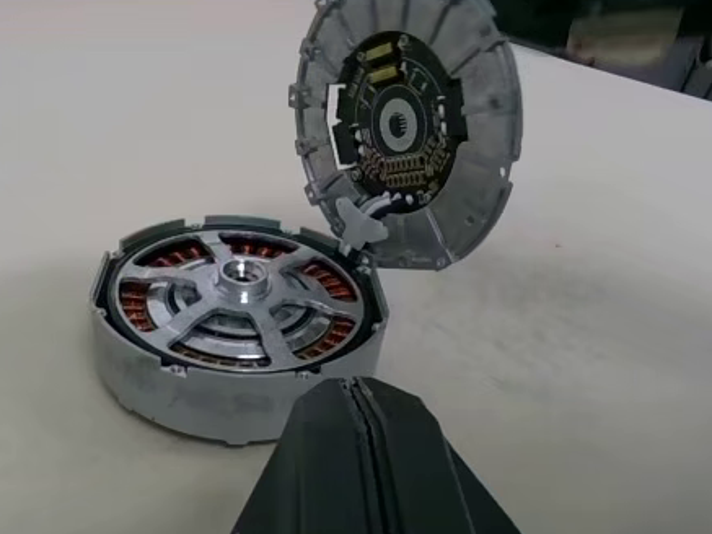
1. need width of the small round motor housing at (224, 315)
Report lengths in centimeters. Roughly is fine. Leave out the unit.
9
